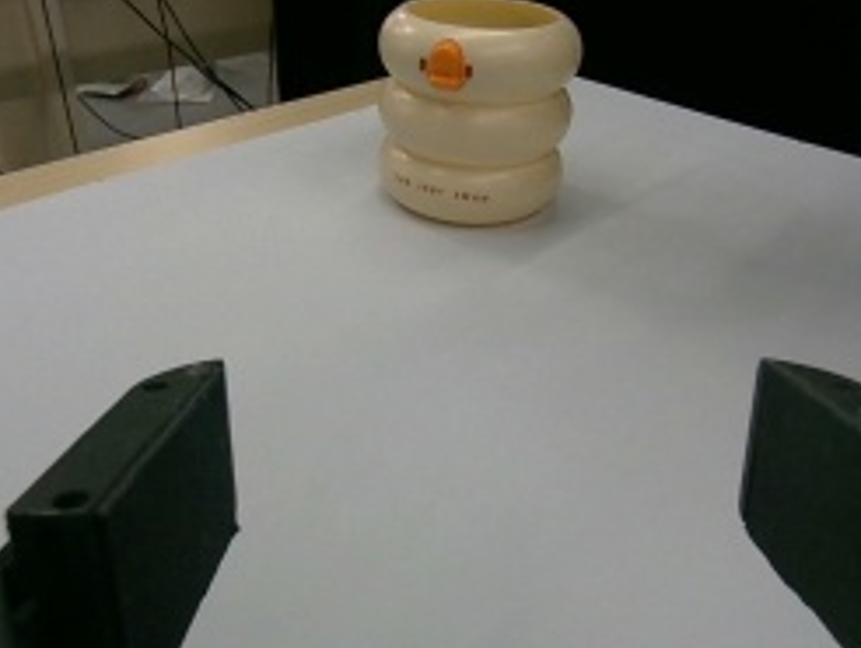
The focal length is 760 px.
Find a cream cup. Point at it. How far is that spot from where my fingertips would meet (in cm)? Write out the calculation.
Where the fingertips would meet: at (495, 404), depth ≈ 11.4 cm
Cream cup: at (474, 47), depth ≈ 34.8 cm
Ahead = object depth − fingertip depth = 34.8 − 11.4 = 23.4 cm
Right of the fingertips ≈ 1.0 cm
Down from the fingertips ≈ -14.8 cm
Distance = √(ahead² + right² + down²) = √(23.4² + 1.0² + (-14.8)²) = 27.7 cm
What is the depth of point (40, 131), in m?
1.745
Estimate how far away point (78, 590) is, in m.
0.067
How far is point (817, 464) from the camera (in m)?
0.089
